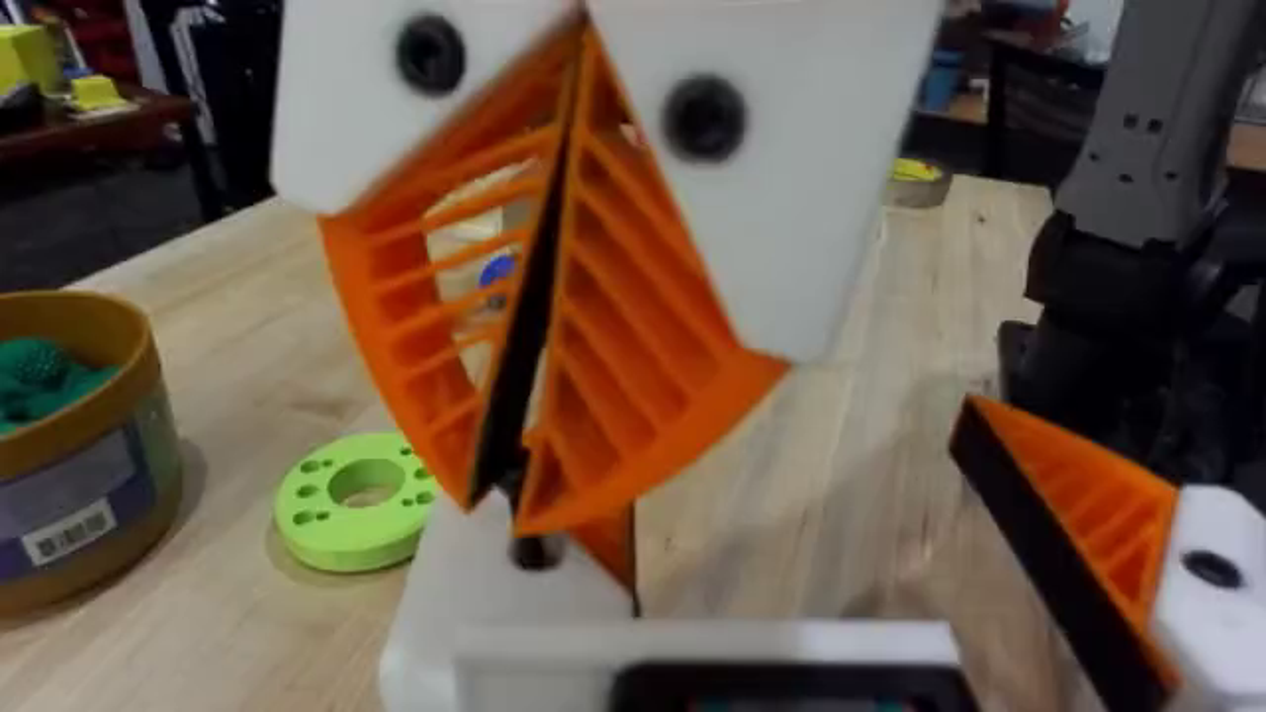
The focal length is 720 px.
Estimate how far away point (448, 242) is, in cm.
66.4
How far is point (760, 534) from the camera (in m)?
0.379
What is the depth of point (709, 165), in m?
0.110
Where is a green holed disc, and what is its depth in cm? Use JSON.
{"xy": [359, 493], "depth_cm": 39.0}
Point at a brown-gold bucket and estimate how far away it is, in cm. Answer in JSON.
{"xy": [90, 461], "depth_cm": 30.3}
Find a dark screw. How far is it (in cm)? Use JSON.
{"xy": [428, 48], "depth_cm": 11.9}
